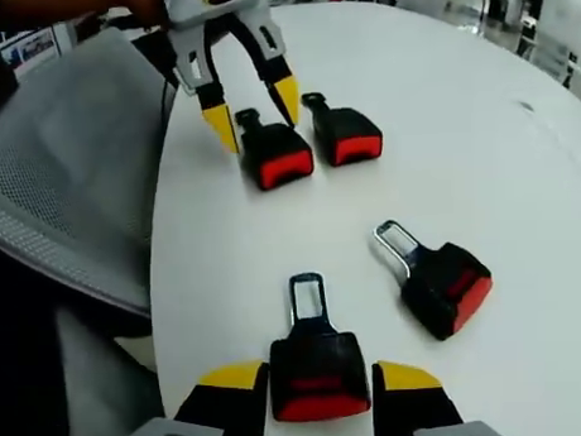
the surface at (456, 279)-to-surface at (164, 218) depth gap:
97 mm
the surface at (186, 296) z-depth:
183 mm
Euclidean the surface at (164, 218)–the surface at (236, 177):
80 mm
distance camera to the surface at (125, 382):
162 mm
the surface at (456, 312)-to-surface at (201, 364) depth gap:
22 mm
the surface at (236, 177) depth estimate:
255 mm
